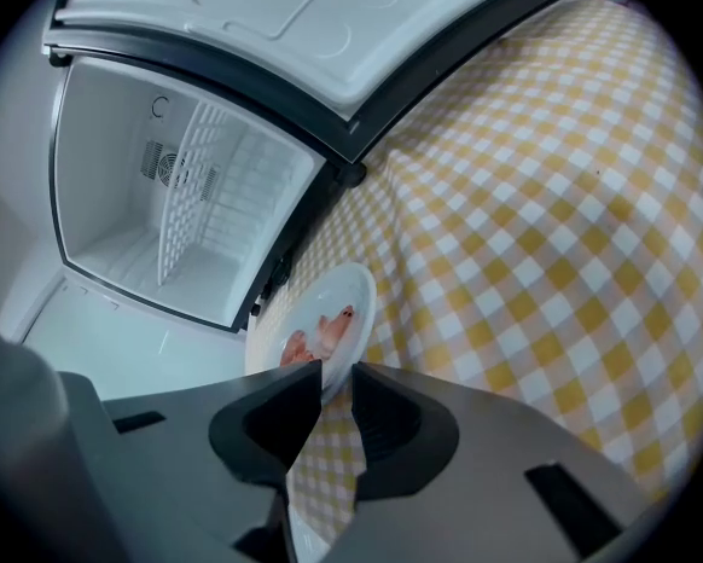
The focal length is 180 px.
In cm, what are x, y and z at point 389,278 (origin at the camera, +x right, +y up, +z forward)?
(2.6, 0.2, 12.3)

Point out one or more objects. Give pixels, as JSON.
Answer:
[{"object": "plate", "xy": [353, 295]}]

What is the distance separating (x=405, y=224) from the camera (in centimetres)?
11.8

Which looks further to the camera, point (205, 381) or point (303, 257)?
point (205, 381)

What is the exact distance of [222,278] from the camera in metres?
0.396

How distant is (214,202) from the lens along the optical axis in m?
0.344

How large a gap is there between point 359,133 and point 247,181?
0.330 meters

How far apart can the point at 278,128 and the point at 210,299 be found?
36.6 centimetres

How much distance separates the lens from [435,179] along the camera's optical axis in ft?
0.372

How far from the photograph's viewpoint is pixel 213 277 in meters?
0.378

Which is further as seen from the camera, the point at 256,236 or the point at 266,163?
the point at 256,236

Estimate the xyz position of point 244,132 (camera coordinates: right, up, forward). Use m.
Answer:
(-0.214, 0.305, 0.270)

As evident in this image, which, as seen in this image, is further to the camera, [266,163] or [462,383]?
[266,163]

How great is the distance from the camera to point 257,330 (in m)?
0.371

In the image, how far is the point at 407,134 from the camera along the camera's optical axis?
0.150 m

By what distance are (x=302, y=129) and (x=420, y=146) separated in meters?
0.107

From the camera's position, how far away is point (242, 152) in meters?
0.296

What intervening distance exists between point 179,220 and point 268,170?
0.695 feet
